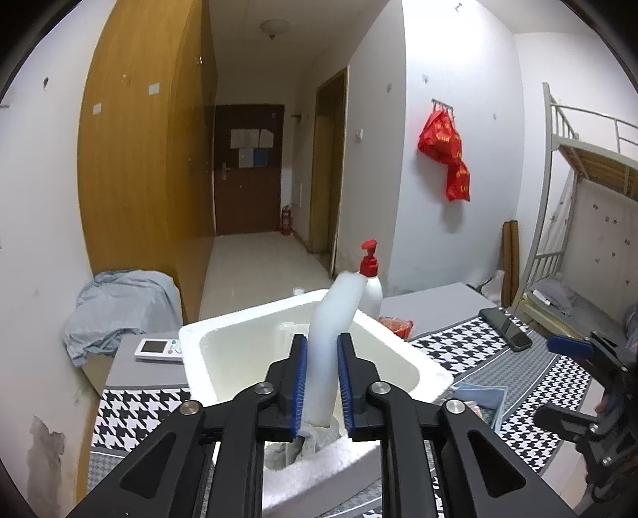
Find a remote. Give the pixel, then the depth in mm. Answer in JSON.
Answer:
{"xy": [157, 349], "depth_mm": 355}

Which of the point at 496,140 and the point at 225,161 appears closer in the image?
the point at 496,140

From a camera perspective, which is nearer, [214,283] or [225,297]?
[225,297]

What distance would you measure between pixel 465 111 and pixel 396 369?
6.152 ft

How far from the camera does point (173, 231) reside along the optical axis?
46.43 inches

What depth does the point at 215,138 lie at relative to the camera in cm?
294.1

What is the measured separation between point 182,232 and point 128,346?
124.3 centimetres

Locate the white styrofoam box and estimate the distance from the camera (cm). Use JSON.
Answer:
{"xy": [398, 349], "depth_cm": 19.5}

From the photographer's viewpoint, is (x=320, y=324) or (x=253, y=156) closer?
(x=320, y=324)

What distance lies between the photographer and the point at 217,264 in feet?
8.63

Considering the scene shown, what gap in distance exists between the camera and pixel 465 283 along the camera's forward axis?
1910mm

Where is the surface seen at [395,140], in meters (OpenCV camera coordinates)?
(0.447, -0.822, 1.266)

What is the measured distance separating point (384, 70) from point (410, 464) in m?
1.85

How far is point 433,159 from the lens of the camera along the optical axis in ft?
4.15

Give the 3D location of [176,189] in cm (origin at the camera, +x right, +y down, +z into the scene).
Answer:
(-85.6, -52.0, 120.8)

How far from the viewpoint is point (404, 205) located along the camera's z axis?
1373 millimetres

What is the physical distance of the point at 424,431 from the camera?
0.06 meters

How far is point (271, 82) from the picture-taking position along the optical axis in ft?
9.21

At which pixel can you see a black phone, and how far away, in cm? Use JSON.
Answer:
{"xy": [506, 327], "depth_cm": 46.0}

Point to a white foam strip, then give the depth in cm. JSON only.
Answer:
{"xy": [333, 323], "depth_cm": 12.6}
